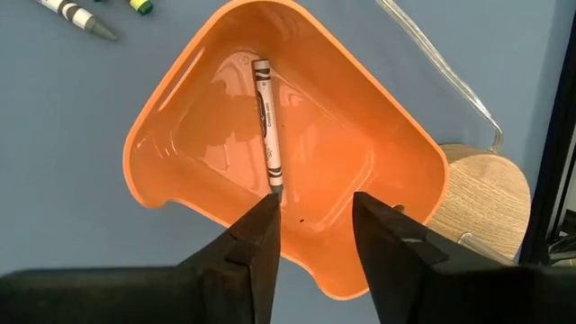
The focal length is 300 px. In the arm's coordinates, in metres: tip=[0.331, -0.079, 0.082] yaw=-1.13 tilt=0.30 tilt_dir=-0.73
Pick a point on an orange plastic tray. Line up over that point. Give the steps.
Orange plastic tray: pixel (180, 117)
Spot straight below the gripper: (270, 161)
Error right in the image ≈ -0.051 m
Error up in the image ≈ 0.028 m
Image right, in the arm's axes = (cos(yaw), sin(yaw)) = (cos(-1.13), sin(-1.13)) = (0.427, -0.904)
Image up, in the arm's axes = (-sin(yaw), cos(yaw)) = (0.904, 0.427)
Move = error right × image right + error up × image up = -0.051 × (0.427, -0.904) + 0.028 × (0.904, 0.427) = (0.004, 0.058) m
New position = tip + move = (0.331, -0.079) + (0.004, 0.058) = (0.335, -0.021) m
Distance to move = √(0.004² + 0.058²) = 0.058 m
Lined up before the move (within 0.02 m)? 0.058 ≥ 0.02, so no
